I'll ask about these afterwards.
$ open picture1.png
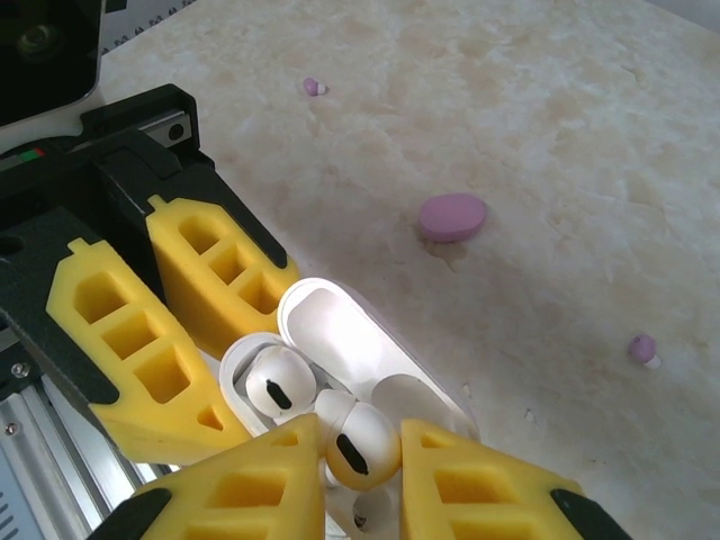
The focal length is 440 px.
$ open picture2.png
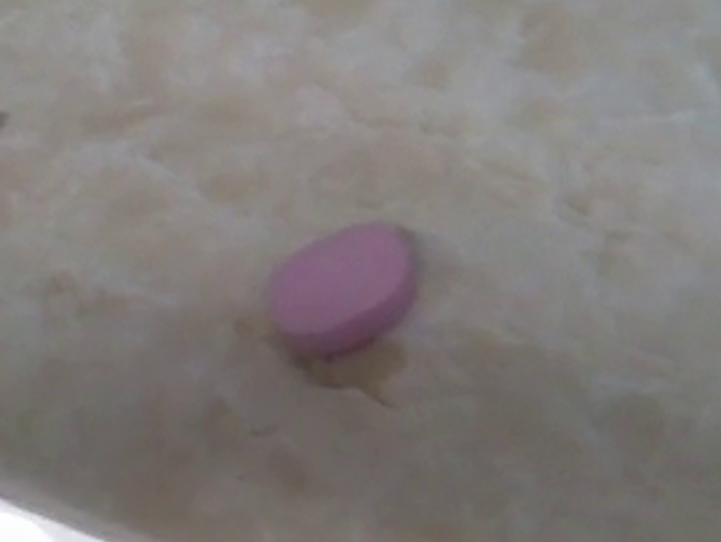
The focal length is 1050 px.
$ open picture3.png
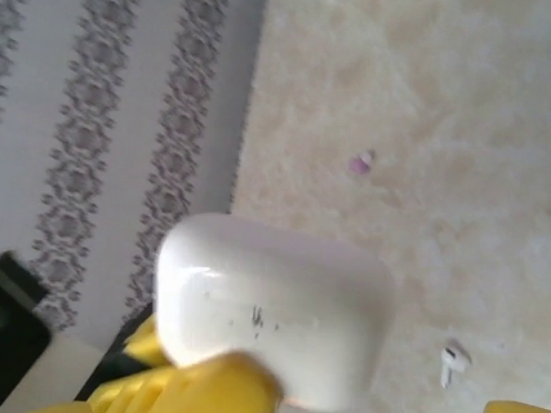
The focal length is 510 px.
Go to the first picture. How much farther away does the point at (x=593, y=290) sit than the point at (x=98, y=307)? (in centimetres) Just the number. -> 28
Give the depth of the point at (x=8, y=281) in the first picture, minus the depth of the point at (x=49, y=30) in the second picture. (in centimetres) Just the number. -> -47
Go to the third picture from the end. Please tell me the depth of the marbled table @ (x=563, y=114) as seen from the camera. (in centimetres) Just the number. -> 47
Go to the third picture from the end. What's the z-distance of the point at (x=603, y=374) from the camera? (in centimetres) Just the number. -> 35
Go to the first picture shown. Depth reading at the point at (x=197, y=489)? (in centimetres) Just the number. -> 6
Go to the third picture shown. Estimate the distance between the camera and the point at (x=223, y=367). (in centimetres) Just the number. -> 12
